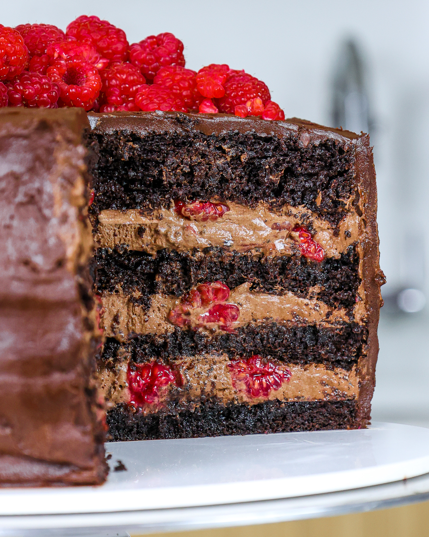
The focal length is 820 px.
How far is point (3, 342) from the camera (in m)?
0.224
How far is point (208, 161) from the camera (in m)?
0.285
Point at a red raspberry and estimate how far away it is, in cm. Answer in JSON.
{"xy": [203, 302], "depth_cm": 29.0}
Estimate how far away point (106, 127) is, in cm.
27.7
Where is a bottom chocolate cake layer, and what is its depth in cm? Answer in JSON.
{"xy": [233, 419], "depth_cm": 29.5}
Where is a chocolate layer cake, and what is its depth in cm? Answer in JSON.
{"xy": [233, 275], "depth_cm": 29.1}
